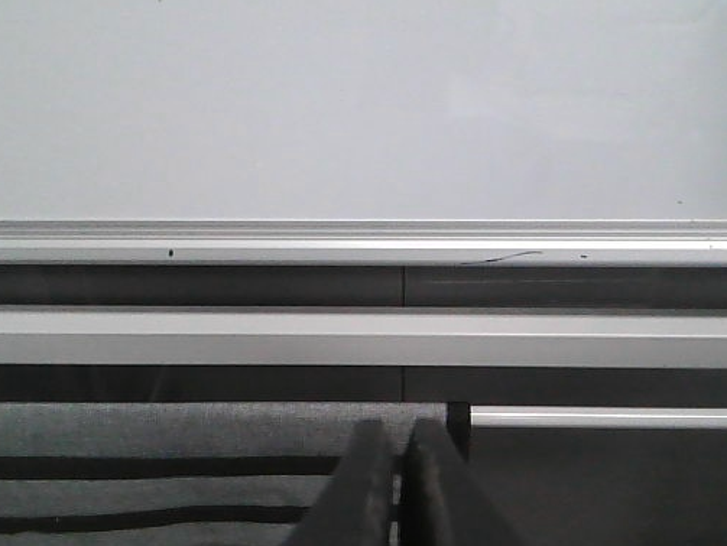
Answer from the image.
distance from camera to point [250, 85]?

In camera coordinates, point [250, 85] has a depth of 247 millimeters.

camera to point [349, 473] distance pls

Point [349, 473] lies at roughly 92 millimeters from the camera.

From where the camera sits, does point [123, 530] lie nearer than point [429, 295]? True or false?

false

Of point [262, 15] and point [226, 243], which lies nearer to the camera?

Comparing how far point [262, 15] and point [226, 243] are from the camera, the nearer is point [262, 15].

what depth is point [301, 55] at

The camera sees point [301, 55] at a depth of 240 millimeters.

How far is point [262, 15] located from point [123, 530]?

Going straight from point [262, 15] to point [123, 530] covers 284 millimeters.

